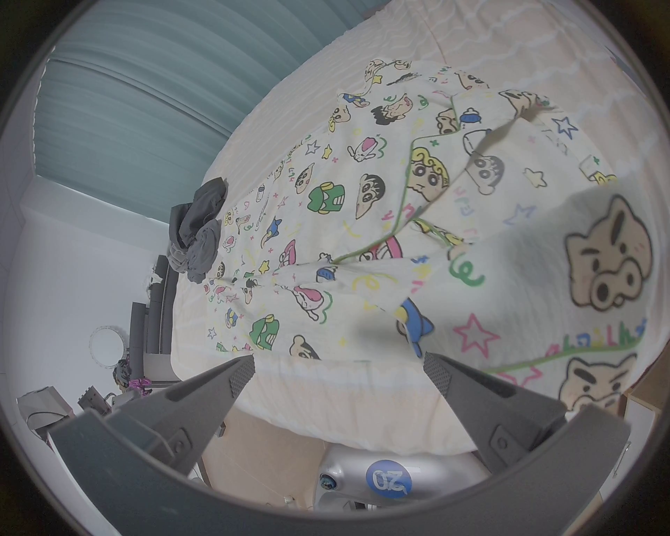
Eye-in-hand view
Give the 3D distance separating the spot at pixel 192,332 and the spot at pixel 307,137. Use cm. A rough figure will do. About 61 cm
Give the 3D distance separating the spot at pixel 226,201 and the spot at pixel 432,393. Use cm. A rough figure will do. About 66 cm
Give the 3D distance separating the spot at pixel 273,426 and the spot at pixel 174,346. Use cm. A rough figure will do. About 78 cm
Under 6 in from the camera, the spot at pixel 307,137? No
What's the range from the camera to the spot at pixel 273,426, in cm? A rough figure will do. About 21 cm
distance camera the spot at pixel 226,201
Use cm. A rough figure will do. About 51 cm
